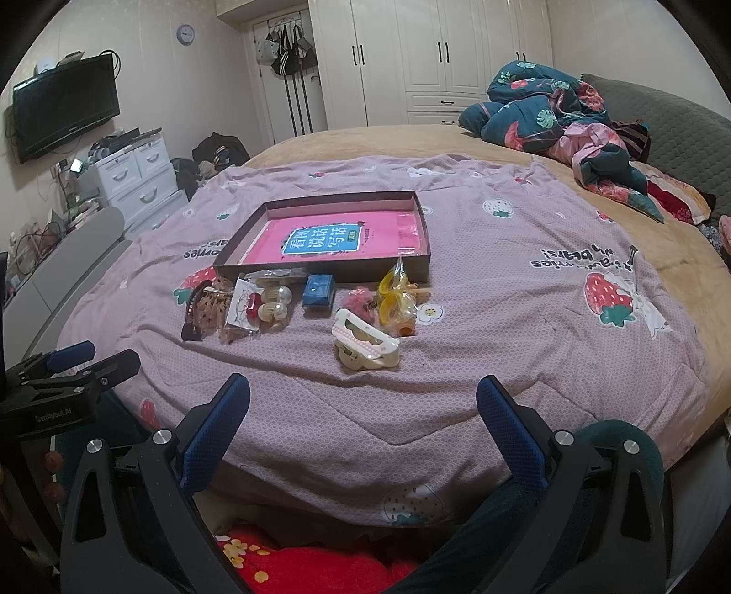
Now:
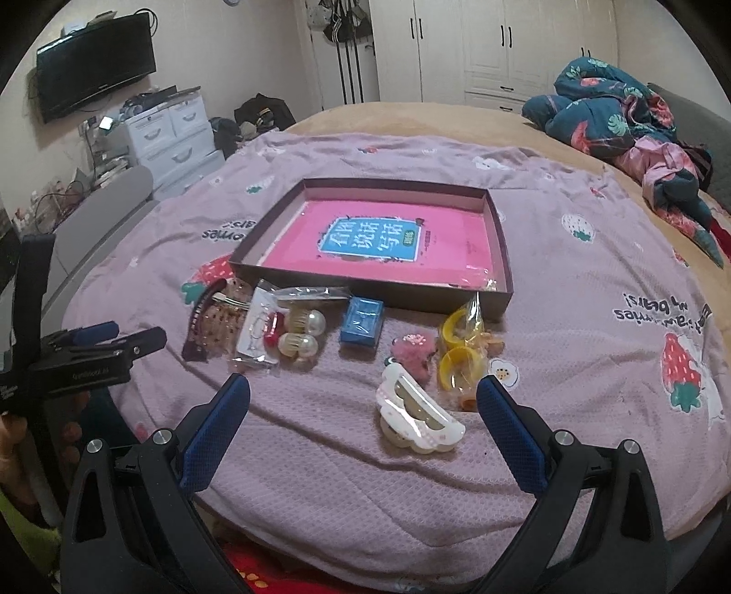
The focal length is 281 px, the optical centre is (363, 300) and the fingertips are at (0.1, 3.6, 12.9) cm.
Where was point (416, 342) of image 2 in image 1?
[357, 293]
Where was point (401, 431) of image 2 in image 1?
[353, 349]
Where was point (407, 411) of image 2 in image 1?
[355, 337]
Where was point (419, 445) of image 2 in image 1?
[367, 357]
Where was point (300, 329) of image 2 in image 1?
[273, 299]
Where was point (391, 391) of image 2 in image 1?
[342, 326]
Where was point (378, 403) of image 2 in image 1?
[335, 339]
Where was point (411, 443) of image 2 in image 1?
[362, 360]
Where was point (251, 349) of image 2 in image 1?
[238, 321]
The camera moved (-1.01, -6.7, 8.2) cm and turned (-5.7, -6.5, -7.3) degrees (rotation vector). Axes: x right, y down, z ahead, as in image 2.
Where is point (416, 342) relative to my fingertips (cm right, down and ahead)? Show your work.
Same point in image 1: (357, 293)
Lens distortion: small
Without the rotation = (357, 293) rotated by (5.7, 6.5, 7.3) degrees = (392, 266)
Parallax in y = 266 − 342 = -76 px
Pixels from centre = 266 − 300 = -34 px
Depth = (focal length × move down − pixels from centre × move ahead) ÷ parallax = (281 × (-6.7) − (-34) × 8.2) ÷ (-76) = (-1882.7 − (-278.8)) ÷ (-76) = -1603.9 ÷ (-76) = 21.1 cm
Right of the camera = (x − centre x) × depth ÷ focal length = (416 − 363) × 21.1 ÷ 281 = 4.0 cm
Down from the camera = (y − centre y) × depth ÷ focal length = (342 − 300) × 21.1 ÷ 281 = 3.2 cm
From the fingertips = (right, down, depth) − fingertips = (4.0, 3.2, 21.1) − (0.1, 3.6, 12.9) = (3.9, -0.4, 8.2) cm
Would closing now pinch that exact spot? no
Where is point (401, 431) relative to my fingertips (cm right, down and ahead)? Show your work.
Same point in image 1: (353, 349)
Lens distortion: too large to triangulate
Depth by eye ≈ 17.1 cm
Right of the camera ≈ 2.6 cm
Down from the camera ≈ 8.7 cm
From the fingertips = (right, down, depth) − fingertips = (2.6, 8.7, 17.1) − (0.1, 3.6, 12.9) = (2.5, 5.1, 4.2) cm
Would closing now pinch that exact spot? no
